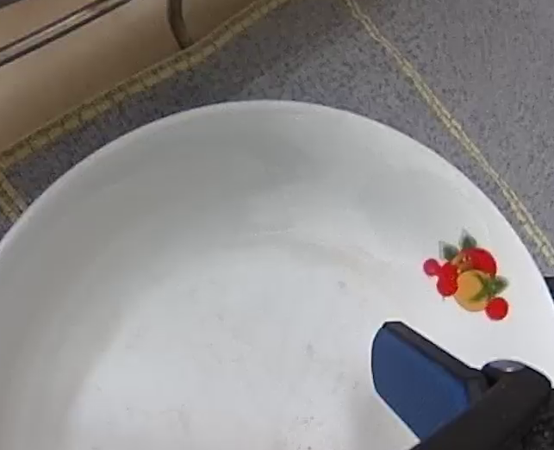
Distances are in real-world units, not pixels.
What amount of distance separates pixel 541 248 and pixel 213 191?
144mm

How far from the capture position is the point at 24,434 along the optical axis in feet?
0.463

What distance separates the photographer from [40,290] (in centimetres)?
14.4

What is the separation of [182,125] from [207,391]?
0.070 m

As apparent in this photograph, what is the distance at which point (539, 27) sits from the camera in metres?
0.289

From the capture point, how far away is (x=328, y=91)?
8.61 inches

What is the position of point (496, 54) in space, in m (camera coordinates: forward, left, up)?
(0.266, -0.099, 0.072)

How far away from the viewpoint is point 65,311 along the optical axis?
15.2cm

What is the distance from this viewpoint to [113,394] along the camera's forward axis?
0.514 feet

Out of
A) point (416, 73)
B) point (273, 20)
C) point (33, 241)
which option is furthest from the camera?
point (416, 73)

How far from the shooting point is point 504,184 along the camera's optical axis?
24.3cm

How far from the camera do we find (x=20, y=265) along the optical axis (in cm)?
13.6

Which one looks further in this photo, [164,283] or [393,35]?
[393,35]

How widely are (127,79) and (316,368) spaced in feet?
0.332

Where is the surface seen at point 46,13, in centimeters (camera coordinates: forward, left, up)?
(18.2, 7.1, 6.6)

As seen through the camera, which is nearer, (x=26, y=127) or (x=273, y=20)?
(x=26, y=127)

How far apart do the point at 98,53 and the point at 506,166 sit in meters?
0.162
